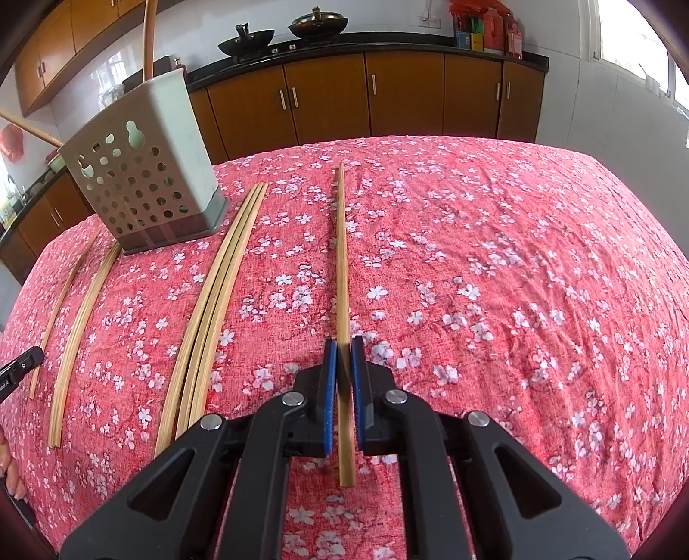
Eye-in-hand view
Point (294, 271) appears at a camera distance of 16.8cm.
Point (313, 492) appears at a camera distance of 8.6cm.
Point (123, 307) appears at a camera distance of 16.3cm.
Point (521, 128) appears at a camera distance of 119.7cm.
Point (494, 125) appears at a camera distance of 119.9cm.
